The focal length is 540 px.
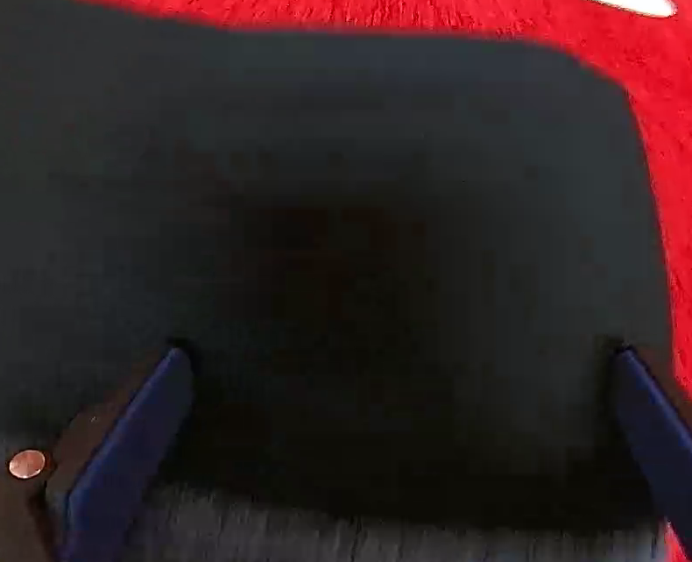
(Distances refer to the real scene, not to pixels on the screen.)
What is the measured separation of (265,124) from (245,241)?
0.119 ft

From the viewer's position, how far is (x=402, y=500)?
10.9 centimetres

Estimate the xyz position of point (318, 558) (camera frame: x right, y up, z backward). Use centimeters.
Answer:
(-0.7, -5.9, -10.4)

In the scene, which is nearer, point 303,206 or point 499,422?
point 499,422

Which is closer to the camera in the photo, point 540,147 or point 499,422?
point 499,422

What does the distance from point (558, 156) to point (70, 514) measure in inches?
5.68

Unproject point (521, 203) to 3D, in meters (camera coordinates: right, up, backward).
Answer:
(0.046, 0.020, -0.137)

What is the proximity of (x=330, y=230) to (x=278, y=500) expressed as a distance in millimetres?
65

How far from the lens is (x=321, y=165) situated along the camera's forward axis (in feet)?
0.462

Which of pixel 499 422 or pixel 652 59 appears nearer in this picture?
pixel 499 422

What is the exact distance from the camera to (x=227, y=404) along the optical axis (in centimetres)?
11.7

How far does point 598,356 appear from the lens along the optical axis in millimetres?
121

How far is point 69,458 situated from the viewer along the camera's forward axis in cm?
7.8

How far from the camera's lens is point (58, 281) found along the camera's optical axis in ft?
0.415

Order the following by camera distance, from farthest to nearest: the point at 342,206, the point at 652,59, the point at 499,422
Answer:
the point at 652,59, the point at 342,206, the point at 499,422

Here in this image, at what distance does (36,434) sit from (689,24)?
1.252 ft

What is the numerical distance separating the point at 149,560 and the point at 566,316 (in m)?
0.113

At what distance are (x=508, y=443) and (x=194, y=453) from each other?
0.225ft

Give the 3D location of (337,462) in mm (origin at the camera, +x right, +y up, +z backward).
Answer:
(-2, -39, -113)

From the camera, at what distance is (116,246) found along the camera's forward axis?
5.15 inches

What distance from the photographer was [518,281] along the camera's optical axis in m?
0.128

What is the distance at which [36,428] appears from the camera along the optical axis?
112 millimetres

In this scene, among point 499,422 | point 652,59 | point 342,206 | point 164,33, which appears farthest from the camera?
point 652,59
